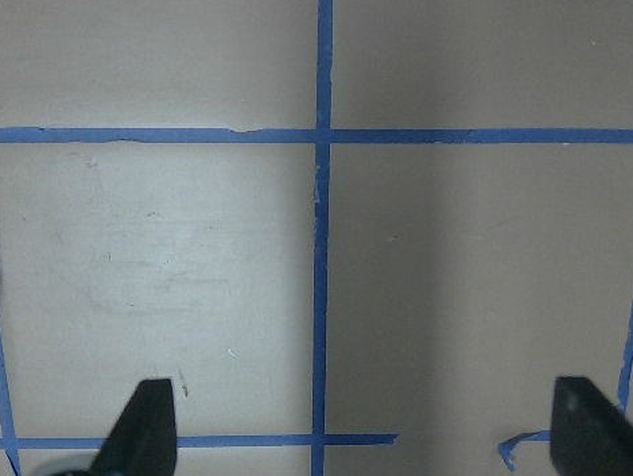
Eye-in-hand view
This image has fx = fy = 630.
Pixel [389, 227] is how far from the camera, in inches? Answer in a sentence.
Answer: The depth of pixel [389, 227] is 17.6 inches.
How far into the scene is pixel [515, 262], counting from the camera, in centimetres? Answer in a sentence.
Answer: The estimated depth of pixel [515, 262] from the camera is 45.8 centimetres.
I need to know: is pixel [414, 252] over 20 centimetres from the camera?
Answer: Yes.
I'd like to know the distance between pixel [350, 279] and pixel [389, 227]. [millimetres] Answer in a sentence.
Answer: The direct distance between pixel [350, 279] and pixel [389, 227] works out to 48 millimetres.
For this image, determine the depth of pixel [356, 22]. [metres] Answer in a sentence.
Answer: Pixel [356, 22] lies at roughly 0.407 metres from the camera.
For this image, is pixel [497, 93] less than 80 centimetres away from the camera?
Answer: Yes.
